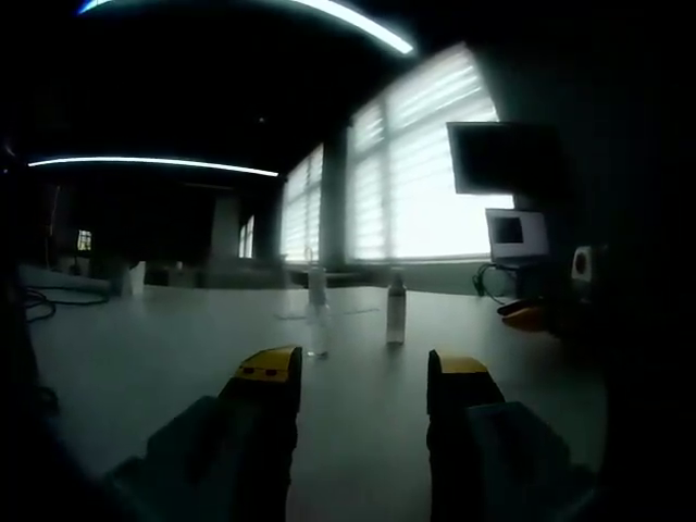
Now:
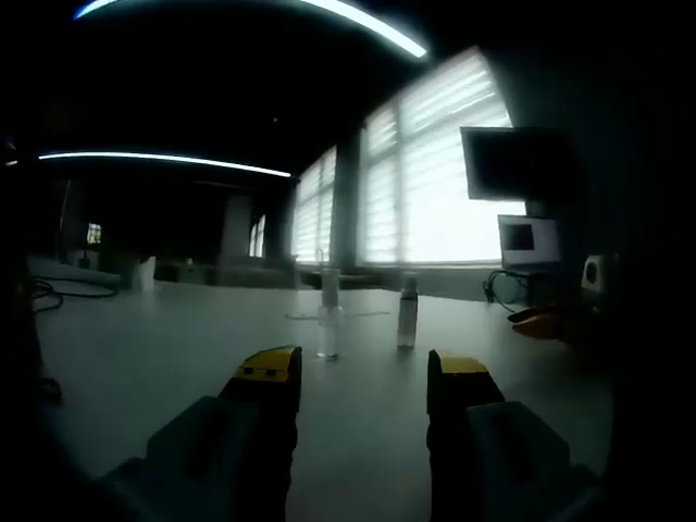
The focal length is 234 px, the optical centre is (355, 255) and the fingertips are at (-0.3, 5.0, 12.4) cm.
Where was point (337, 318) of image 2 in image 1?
[324, 316]
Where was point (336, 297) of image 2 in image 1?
[323, 295]
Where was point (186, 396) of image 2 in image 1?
[182, 397]
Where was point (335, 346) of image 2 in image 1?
[325, 344]
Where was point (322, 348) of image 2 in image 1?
[311, 347]
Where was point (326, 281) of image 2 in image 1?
[313, 279]
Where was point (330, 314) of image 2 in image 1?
[317, 313]
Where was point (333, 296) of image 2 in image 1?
[320, 295]
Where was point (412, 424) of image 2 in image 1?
[406, 423]
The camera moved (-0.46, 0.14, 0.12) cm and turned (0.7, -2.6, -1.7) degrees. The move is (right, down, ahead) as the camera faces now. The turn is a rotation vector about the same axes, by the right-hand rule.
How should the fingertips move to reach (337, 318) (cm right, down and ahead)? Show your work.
Same point in image 1: (324, 316)
Lens distortion: small
Corrected for the turn = (324, 316) rotated by (-0.7, 2.6, 1.7) degrees = (333, 318)
Shift in x = 333 - 337 = -4 px, too small to triangulate
Depth ≈ 30.1 cm
Right of the camera ≈ -2.4 cm
Down from the camera ≈ 8.3 cm
From the fingertips = (right, down, depth) - fingertips = (-2.4, 8.3, 30.1) - (-0.3, 5.0, 12.4) = (-2.1, 3.3, 17.7) cm
Would the fingertips close on that exact spot? no
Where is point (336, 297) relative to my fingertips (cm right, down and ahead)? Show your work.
Same point in image 1: (323, 295)
Lens distortion: small
Corrected for the turn = (323, 295) rotated by (-0.7, 2.6, 1.7) degrees = (332, 297)
Shift in x = 332 - 336 = -4 px, too small to triangulate
Depth ≈ 30.4 cm
Right of the camera = (x - centre x) * depth / focal length = (336 - 355) * 30.4 / 234 = -2.5 cm
Down from the camera = (y - centre y) * depth / focal length = (297 - 255) * 30.4 / 234 = 5.5 cm
From the fingertips = (right, down, depth) - fingertips = (-2.5, 5.5, 30.4) - (-0.3, 5.0, 12.4) = (-2.2, 0.5, 18.0) cm
Would the fingertips close on that exact spot? no
